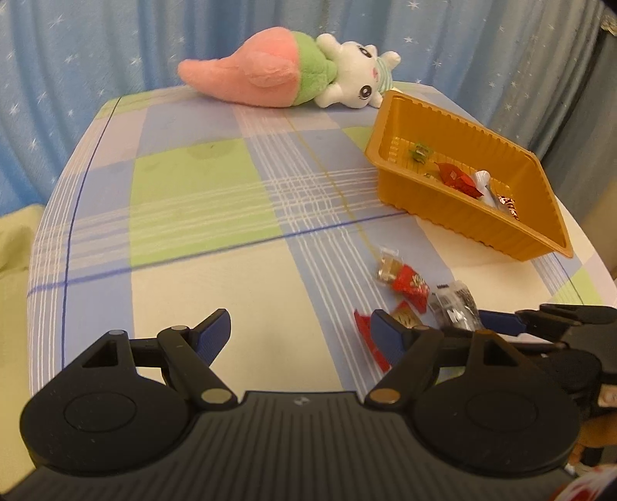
Comparing point column 166, row 87 with point column 84, row 244, the object at greater depth is point column 166, row 87.
Of point column 511, row 117 and point column 467, row 325, nearest the camera position is point column 467, row 325.
Seen from the camera, point column 517, row 153 lies at a depth of 13.5 in.
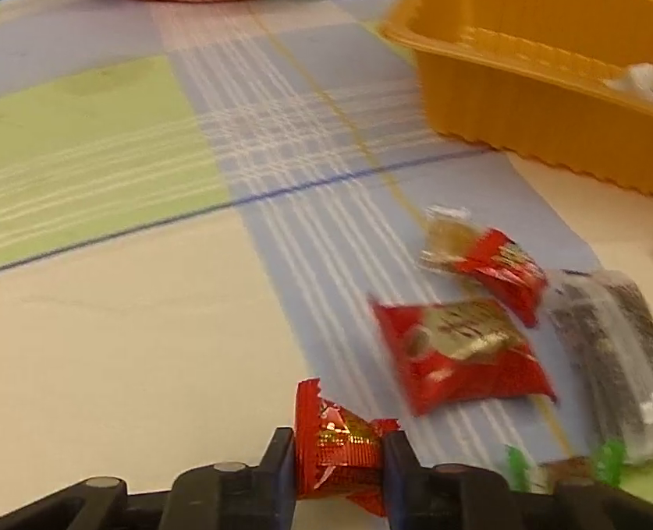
Comparing point column 626, row 369 with point column 378, row 153, the object at greater depth is point column 378, row 153.
Of point column 448, row 248 and point column 58, row 467, nearest the camera position is point column 58, row 467.
Seen from the camera, point column 159, row 263 lies at a depth of 9.8 in.
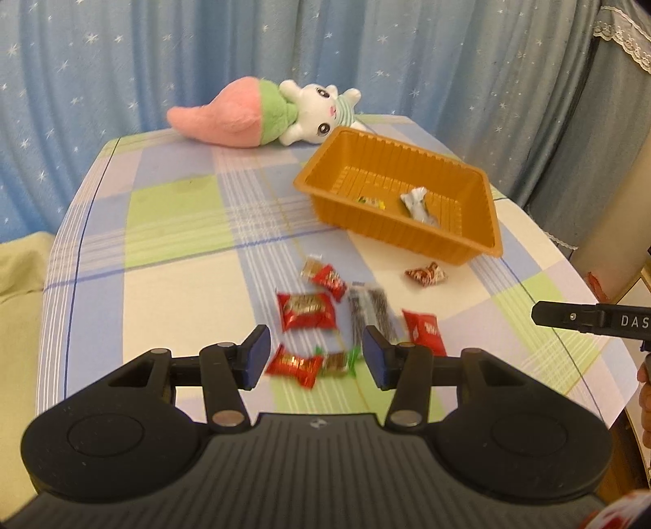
Comparing point column 318, row 23 with point column 394, row 312, the object at greater depth is point column 318, row 23.
Of point column 184, row 104 and point column 92, row 242, nearest the camera position is point column 92, row 242.
Seen from the camera, point column 239, row 172 lies at a depth of 19.3 in.
